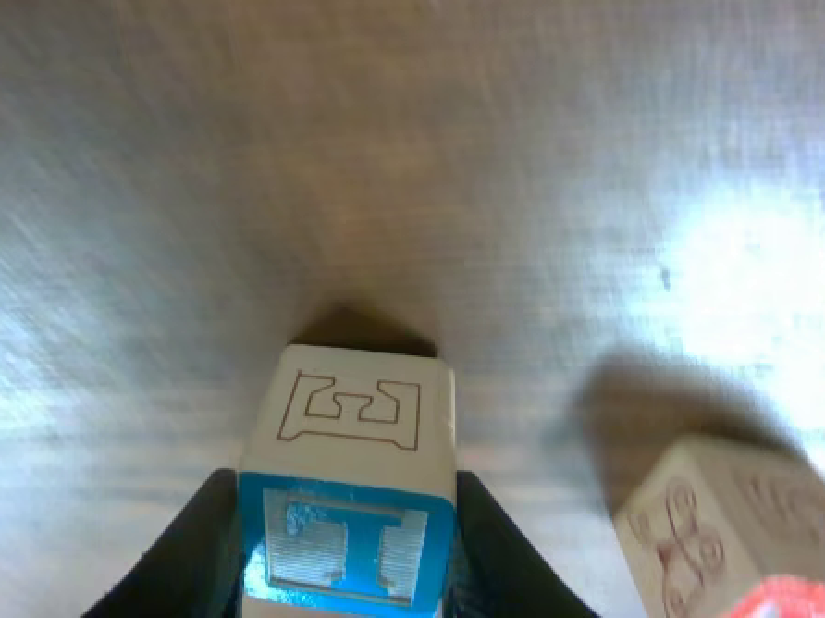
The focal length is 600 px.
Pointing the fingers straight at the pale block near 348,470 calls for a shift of 0.1 cm to the right and 1.5 cm up.
